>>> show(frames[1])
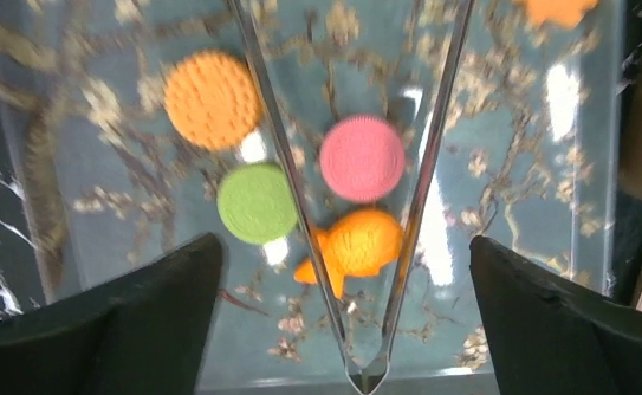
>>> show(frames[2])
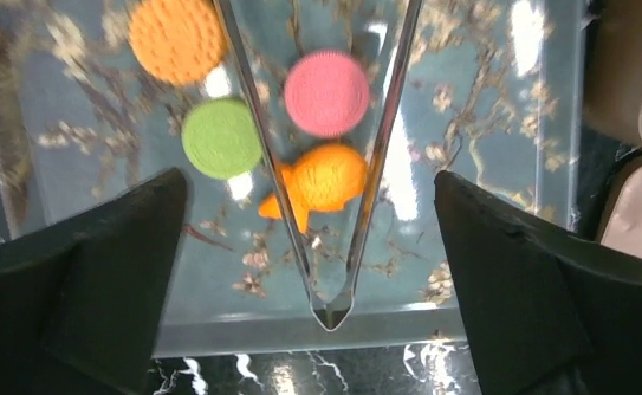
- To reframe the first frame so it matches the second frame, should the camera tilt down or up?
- down
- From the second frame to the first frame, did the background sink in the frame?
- yes
